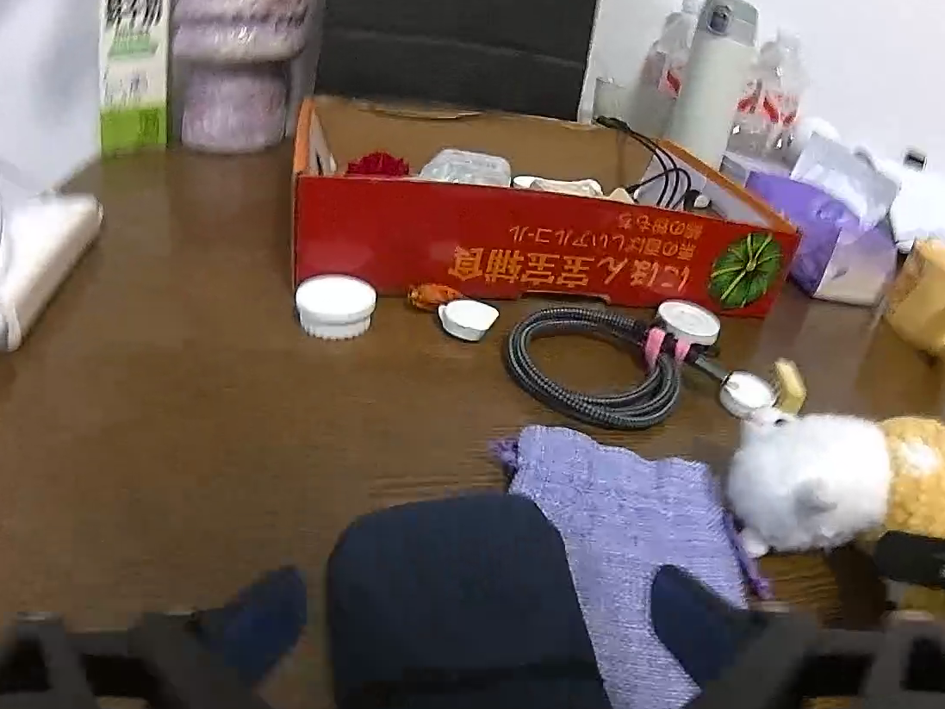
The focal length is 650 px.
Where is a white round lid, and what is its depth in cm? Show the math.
Position in the image: (693, 320)
Edges: (659, 306), (718, 336)
Apparent size = sqrt((718 - 659)^2 + (336 - 306)^2) = 66 px
Actual size: about 4.0 cm
Depth = focal length * actual size / apparent size = 650 * 4.0 / 66 = 39.4 cm
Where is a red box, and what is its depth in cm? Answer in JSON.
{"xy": [493, 242], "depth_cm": 34.2}
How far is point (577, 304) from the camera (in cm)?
37.9
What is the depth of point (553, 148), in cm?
53.2
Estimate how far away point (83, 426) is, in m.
0.239
